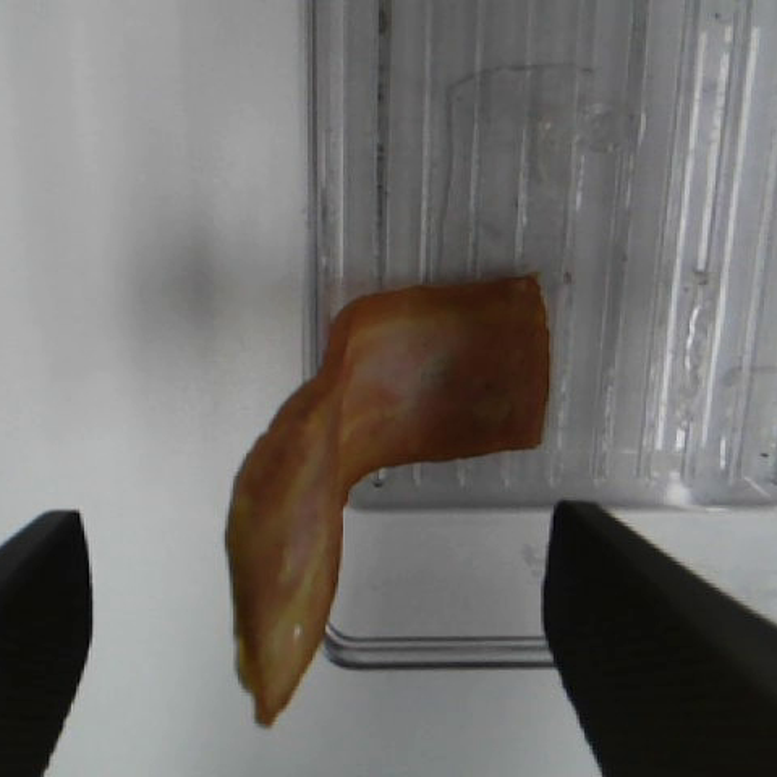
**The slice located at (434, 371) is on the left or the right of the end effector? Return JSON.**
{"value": "right"}

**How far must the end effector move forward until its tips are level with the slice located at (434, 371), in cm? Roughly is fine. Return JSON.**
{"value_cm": 7}

